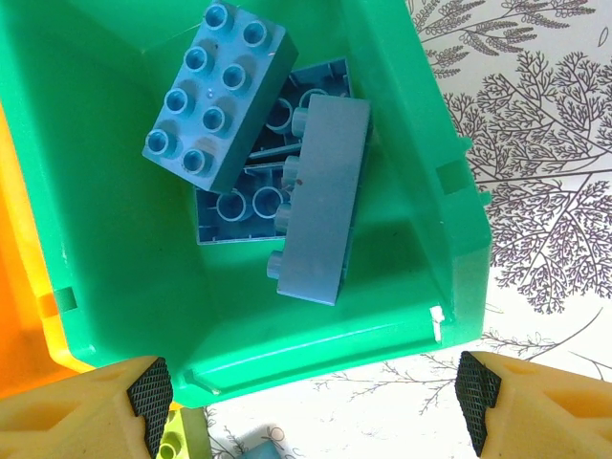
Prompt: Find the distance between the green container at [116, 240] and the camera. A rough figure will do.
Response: 0.13 metres

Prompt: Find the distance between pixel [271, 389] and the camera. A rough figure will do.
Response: 0.18 metres

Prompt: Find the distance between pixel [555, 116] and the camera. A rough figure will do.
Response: 0.15 metres

